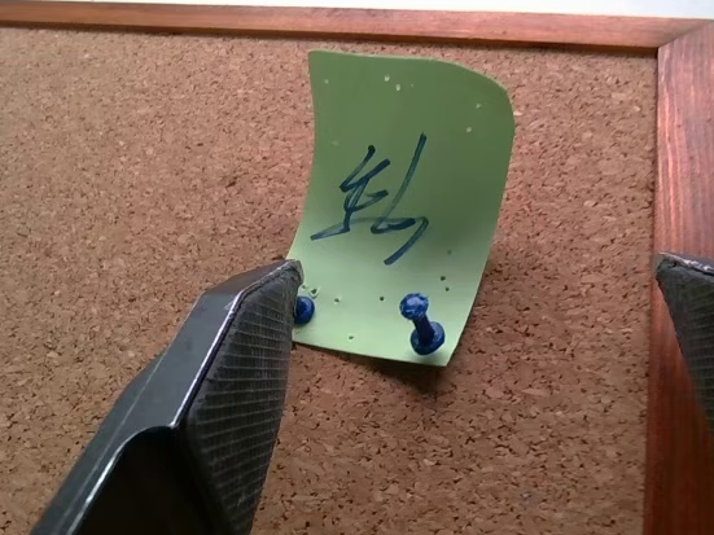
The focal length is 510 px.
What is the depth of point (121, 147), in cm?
17.2
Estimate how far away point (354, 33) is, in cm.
19.1
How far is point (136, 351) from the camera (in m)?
0.124
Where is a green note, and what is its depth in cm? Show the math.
Pixel: (401, 240)
Edge pixels: (385, 357), (415, 57)
Size in the image = sqrt((415 - 385)**2 + (357 - 57)**2) = 301 px
Actual size ~ 7.0 cm
Depth = focal length * actual size / size in the image = 510 * 7.0 / 301 = 11.9 cm
